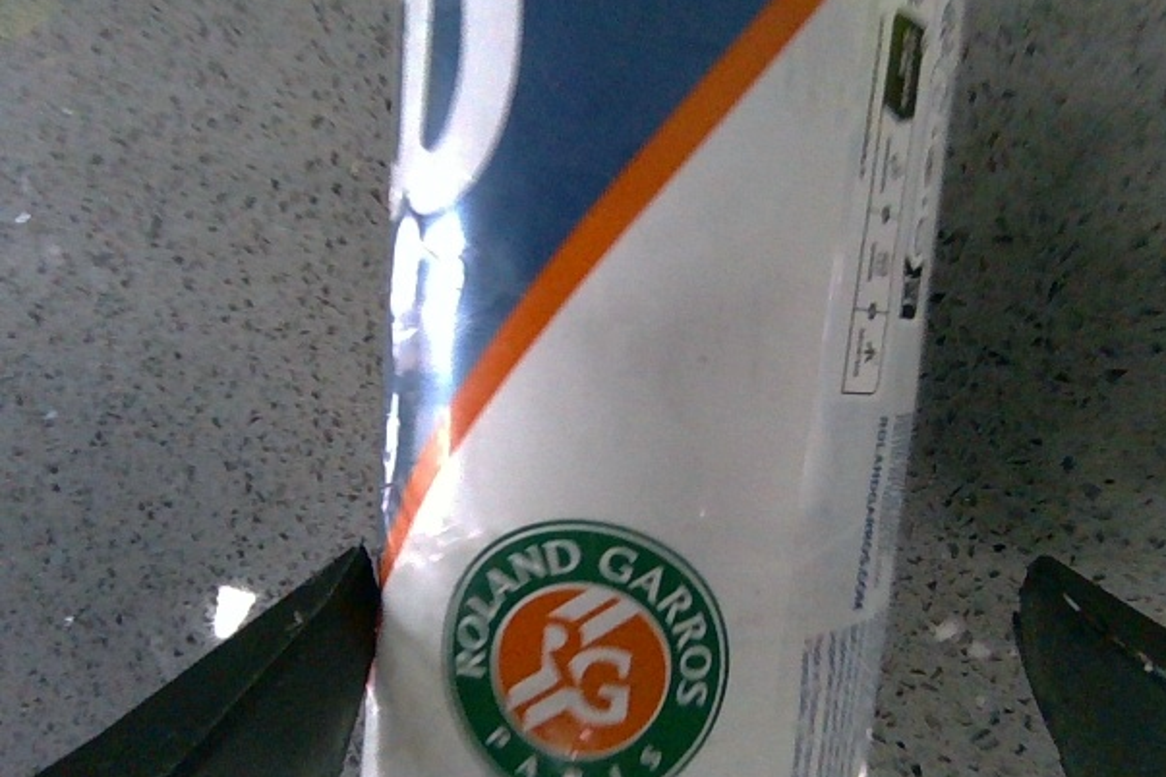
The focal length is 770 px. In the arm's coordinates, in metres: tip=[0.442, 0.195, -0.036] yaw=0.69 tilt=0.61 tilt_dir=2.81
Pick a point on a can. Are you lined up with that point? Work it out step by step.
Can: pixel (658, 316)
Going straight down, the gripper lands at: (680, 574)
Offset right in the image ≈ 0.004 m
Offset up in the image ≈ 0.032 m
Image right, in the arm's axes = (cos(yaw), sin(yaw)) = (cos(0.69), sin(0.69)) = (0.771, 0.637)
Image up, in the arm's axes = (-sin(yaw), cos(yaw)) = (-0.637, 0.771)
Move = offset right × image right + offset up × image up = 0.004 × (0.771, 0.637) + 0.032 × (-0.637, 0.771) = (-0.017, 0.027) m
Goal = tip + move = (0.442, 0.195) + (-0.017, 0.027) = (0.425, 0.222) m
Length of the move = √((-0.017)² + 0.027²) = 0.032 m
Lined up (within 0.02 m)? 0.032 ≥ 0.02, so no
